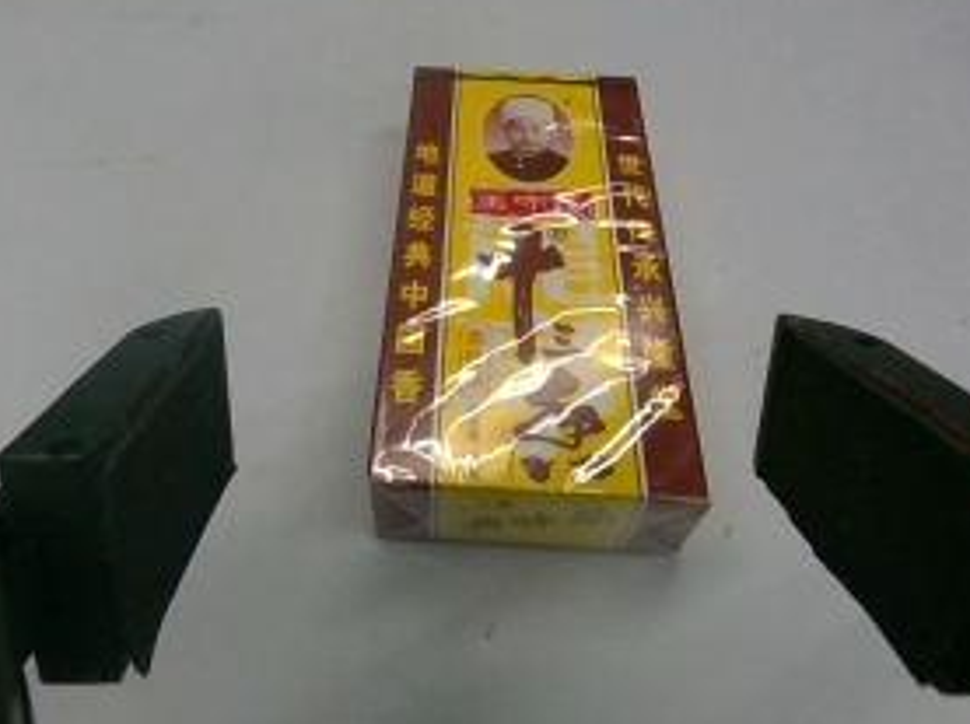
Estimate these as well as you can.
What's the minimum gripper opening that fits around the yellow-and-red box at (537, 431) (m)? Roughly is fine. roughly 0.06 m
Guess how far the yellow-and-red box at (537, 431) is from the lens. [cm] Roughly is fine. The yellow-and-red box at (537, 431) sits about 13 cm away.
